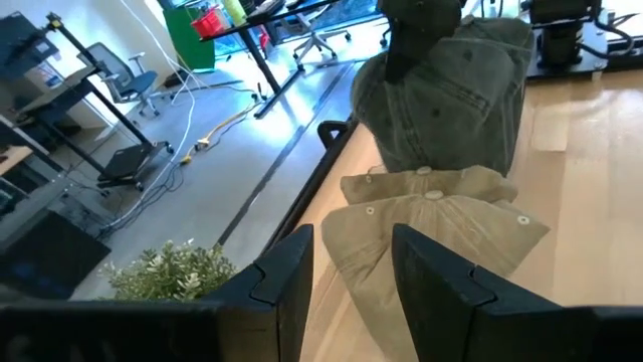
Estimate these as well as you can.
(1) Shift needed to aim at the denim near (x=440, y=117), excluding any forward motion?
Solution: right by 11.6 centimeters / up by 0.3 centimeters
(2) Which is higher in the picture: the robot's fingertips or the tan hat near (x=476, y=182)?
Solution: the tan hat near (x=476, y=182)
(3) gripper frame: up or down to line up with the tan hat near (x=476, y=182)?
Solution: down
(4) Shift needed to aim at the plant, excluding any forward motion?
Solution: left by 16.5 centimeters / down by 14.7 centimeters
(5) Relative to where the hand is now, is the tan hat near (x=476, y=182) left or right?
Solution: right
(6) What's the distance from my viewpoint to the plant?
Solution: 33.9 centimeters
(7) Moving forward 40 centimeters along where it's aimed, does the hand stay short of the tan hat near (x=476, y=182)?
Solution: no
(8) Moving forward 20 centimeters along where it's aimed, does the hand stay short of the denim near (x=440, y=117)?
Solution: yes
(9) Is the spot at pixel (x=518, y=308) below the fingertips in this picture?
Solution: yes
